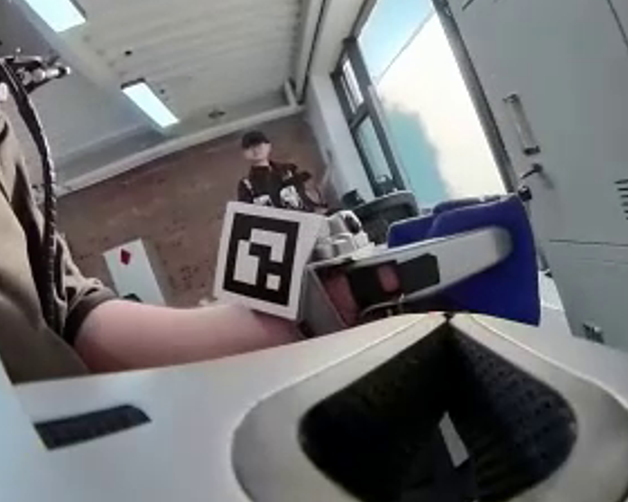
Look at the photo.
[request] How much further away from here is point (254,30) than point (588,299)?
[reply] Just about 7.8 feet.
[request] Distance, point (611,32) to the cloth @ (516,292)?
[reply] Around 1.1 feet, point to point.
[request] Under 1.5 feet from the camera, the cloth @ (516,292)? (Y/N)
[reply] Y
